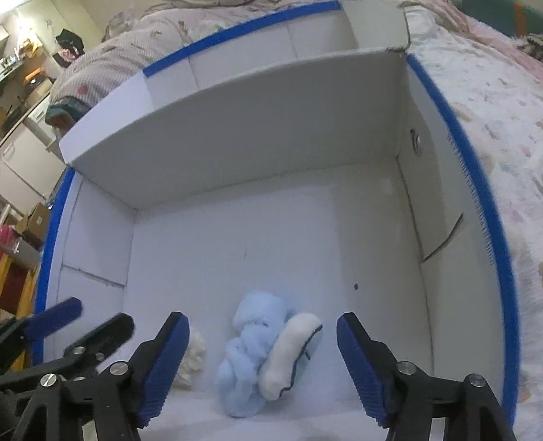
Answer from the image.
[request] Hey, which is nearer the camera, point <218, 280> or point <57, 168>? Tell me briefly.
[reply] In the depth comparison of point <218, 280> and point <57, 168>, the closer one is point <218, 280>.
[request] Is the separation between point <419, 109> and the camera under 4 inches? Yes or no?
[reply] no
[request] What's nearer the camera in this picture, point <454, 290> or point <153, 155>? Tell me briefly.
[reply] Looking at point <454, 290> and point <153, 155>, the camera sits closer to point <454, 290>.
